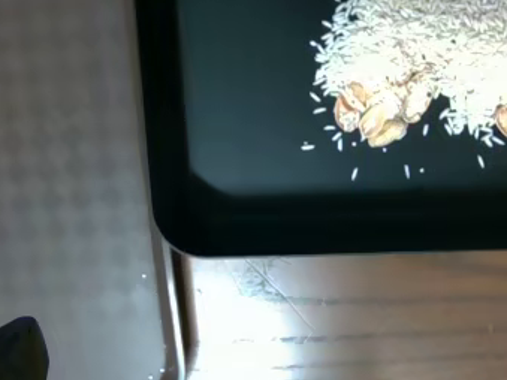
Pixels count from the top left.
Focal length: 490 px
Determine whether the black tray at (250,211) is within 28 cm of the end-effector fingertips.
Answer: Yes
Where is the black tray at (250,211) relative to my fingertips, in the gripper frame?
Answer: Left 1.5 cm, down 5.7 cm, forward 16.7 cm
